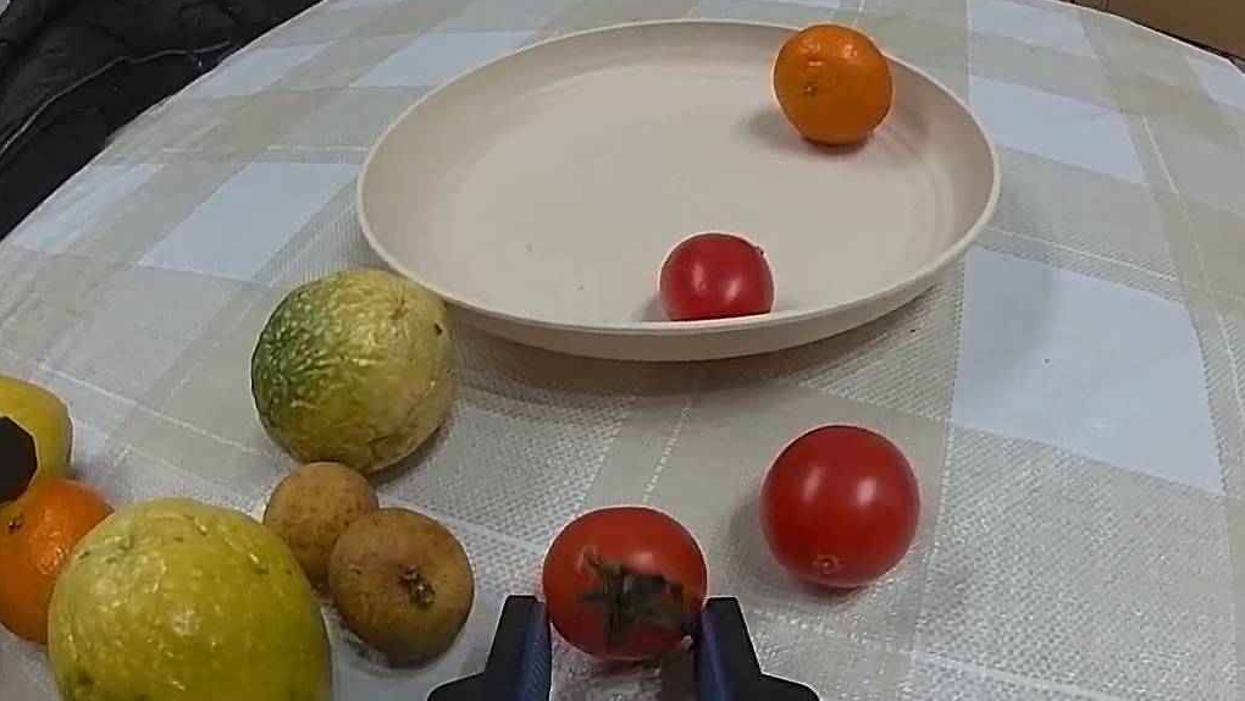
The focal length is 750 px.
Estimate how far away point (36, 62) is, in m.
0.516
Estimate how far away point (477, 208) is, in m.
0.237
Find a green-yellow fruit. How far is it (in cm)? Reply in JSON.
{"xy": [355, 354], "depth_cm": 14.1}
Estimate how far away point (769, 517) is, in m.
0.134
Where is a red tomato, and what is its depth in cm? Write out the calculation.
Position in the image: (837, 498)
Opposite edges: (839, 425), (839, 586)
Size in pixels = 586 - 425 = 161 px
True size ≈ 2.9 cm
Distance from the camera = focal length × true size / size in pixels = 750 × 2.9 / 161 = 13.5 cm
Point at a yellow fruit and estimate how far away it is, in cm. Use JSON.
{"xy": [187, 630], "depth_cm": 9.4}
